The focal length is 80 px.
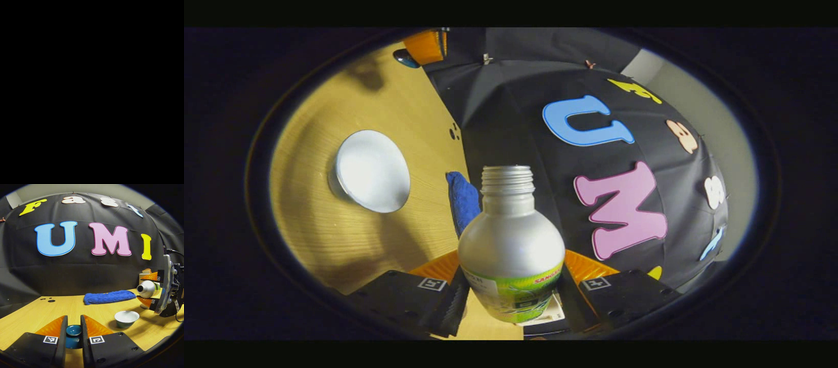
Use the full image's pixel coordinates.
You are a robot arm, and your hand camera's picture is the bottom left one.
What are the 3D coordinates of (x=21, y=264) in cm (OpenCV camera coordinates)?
(-52.7, -10.9, 45.9)

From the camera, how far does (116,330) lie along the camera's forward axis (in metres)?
0.195

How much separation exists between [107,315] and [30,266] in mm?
615

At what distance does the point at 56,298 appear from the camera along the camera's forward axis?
0.590 metres

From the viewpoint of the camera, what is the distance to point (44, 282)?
567 millimetres

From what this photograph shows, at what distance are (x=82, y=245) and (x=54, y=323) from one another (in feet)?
1.890

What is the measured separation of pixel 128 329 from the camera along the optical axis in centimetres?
19.0

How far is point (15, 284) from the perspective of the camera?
0.456m

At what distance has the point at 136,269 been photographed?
0.720m

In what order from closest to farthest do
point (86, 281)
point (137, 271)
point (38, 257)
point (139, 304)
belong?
point (139, 304)
point (38, 257)
point (86, 281)
point (137, 271)

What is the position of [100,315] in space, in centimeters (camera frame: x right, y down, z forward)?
(4.3, 19.3, 32.9)

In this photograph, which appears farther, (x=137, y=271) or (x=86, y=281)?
(x=137, y=271)

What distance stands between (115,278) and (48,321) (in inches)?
23.71

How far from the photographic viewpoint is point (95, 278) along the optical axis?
65.4 cm

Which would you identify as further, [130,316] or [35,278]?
[35,278]

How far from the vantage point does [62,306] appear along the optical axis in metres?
0.427

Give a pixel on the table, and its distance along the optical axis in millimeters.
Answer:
(33, 312), 298 millimeters

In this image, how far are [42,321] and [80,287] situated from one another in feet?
1.415
